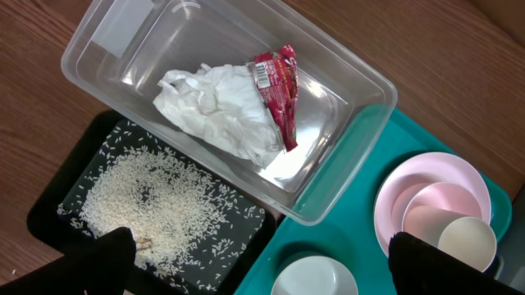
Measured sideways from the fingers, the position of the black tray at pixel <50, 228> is twenty-nine centimetres to the left.
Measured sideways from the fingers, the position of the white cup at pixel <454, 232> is twenty-three centimetres to the right.
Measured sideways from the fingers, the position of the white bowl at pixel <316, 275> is eight centimetres to the right.
